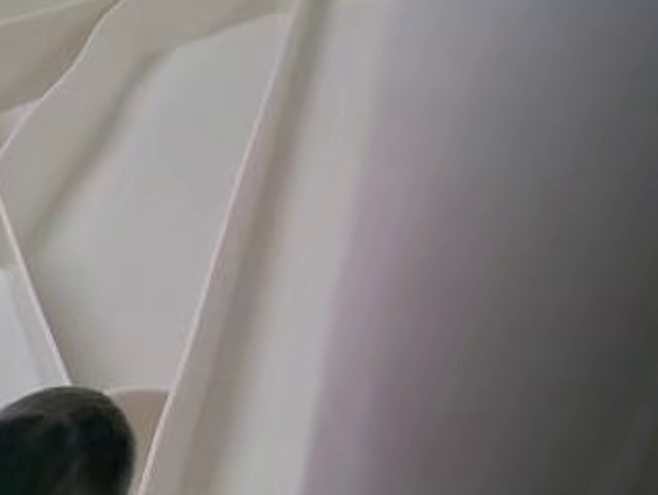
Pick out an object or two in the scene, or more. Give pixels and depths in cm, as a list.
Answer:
- leg (607, 326): 5.4 cm

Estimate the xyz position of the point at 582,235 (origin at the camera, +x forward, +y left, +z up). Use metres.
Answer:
(0.055, -0.016, 0.001)

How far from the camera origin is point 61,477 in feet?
0.248

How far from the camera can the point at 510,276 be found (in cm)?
6.1

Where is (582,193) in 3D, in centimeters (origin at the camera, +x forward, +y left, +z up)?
(5.5, -1.6, 0.3)

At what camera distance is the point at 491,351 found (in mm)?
61

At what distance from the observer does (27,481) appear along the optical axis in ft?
0.234

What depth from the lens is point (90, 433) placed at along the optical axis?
0.269 ft

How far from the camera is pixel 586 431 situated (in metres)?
0.056

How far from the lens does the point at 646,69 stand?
0.048 metres

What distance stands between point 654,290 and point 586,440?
0.011 metres

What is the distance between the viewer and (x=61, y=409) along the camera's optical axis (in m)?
0.083
